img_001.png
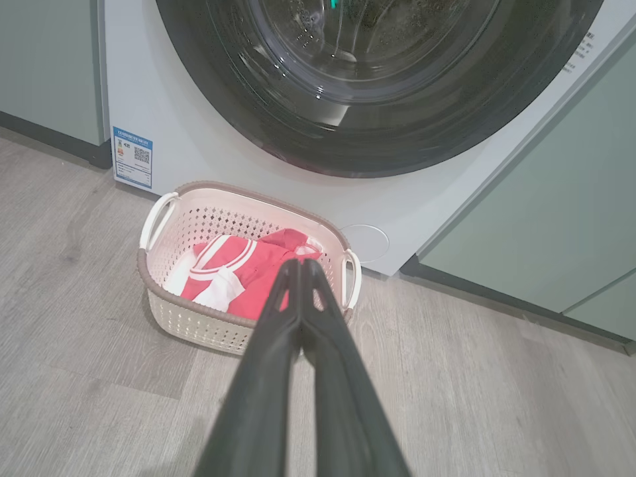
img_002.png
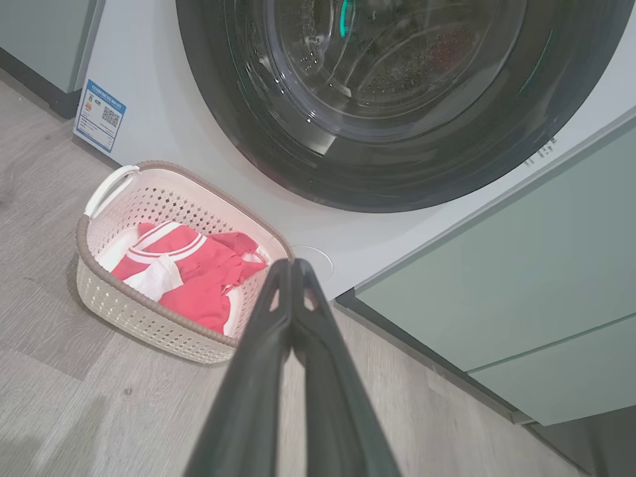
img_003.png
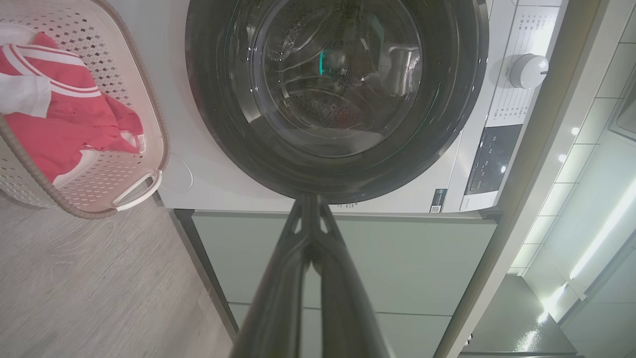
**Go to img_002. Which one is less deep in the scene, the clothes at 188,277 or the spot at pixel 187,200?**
clothes at 188,277

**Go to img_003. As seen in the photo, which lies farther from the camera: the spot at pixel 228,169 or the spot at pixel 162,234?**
spot at pixel 162,234

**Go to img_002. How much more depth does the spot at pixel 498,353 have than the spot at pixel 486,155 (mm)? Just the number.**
379

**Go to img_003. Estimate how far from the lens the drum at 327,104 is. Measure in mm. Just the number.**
514

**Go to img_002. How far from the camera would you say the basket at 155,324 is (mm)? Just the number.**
417

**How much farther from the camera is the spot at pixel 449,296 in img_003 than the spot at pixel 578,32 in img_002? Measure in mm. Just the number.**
412

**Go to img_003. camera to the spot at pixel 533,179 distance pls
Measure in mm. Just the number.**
527

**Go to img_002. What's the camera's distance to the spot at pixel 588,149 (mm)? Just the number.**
488

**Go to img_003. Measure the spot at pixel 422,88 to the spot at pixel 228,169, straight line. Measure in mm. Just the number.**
446

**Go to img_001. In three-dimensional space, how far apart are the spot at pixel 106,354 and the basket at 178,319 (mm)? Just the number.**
136

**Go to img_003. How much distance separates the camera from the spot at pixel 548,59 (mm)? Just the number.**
422

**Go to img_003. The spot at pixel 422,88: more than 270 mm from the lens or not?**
yes

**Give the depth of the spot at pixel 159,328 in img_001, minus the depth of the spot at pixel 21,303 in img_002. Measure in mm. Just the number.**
101

